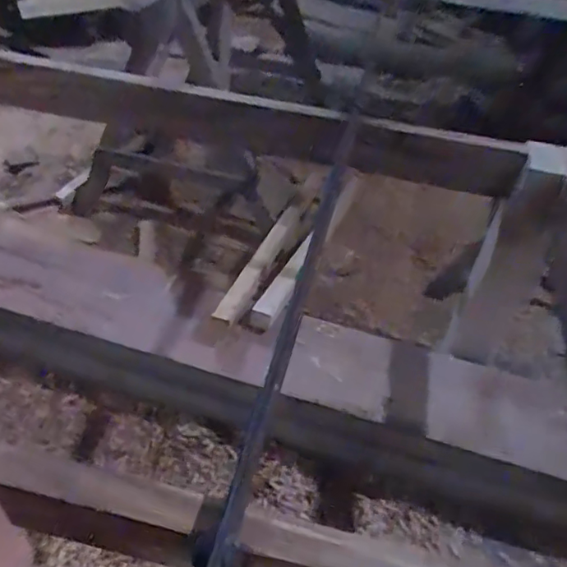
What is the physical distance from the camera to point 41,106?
4.062 feet

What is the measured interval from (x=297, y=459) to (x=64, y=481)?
877 millimetres

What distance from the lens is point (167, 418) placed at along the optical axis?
1353 mm

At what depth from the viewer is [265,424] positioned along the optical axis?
4.172 ft

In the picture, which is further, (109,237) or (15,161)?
(15,161)

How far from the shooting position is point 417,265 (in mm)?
1924

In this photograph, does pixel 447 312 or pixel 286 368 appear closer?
pixel 286 368

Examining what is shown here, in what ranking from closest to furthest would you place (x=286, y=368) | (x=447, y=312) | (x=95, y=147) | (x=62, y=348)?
(x=286, y=368)
(x=62, y=348)
(x=447, y=312)
(x=95, y=147)

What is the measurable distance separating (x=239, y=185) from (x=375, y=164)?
23.59 inches

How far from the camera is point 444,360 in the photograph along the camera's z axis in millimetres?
1279

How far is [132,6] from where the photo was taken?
220.3 cm

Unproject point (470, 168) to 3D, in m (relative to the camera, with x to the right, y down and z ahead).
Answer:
(0.388, -0.238, 1.155)

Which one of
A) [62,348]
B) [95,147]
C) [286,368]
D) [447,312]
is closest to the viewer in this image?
[286,368]

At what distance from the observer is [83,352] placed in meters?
1.330

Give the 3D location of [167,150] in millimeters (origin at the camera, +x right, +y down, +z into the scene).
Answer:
(-344, -392, 1647)

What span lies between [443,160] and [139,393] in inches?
34.85

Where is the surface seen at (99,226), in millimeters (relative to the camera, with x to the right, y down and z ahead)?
(-666, -207, 2021)

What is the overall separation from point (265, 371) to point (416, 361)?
35.2cm

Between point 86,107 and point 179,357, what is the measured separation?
1.999 ft

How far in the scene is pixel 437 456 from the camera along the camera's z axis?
1212mm

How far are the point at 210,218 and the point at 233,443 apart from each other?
88.9 centimetres

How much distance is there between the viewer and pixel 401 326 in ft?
6.263

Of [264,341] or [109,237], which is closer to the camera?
[264,341]
